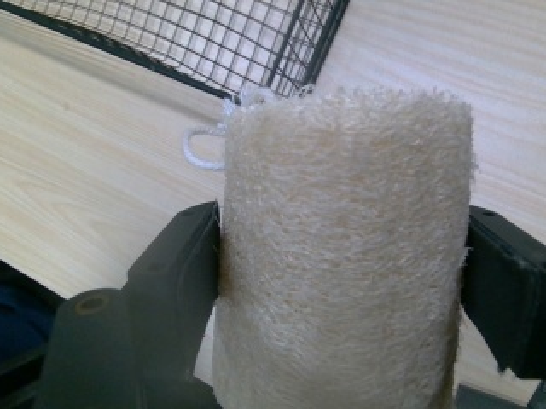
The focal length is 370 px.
[request] Compute the depth of the loofah sponge @ x=345, y=247 in camera coordinates. (Unit: millimetres)
[reply] 69mm
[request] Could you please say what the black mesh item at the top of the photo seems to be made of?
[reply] It seems to be made of black metal wire.
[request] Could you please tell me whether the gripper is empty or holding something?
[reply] Holding something
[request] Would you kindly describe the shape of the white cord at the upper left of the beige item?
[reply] The white cord forms a small rounded loop.
[request] the depth at the spot at x=434, y=63 (millimetres)?
[reply] 225mm
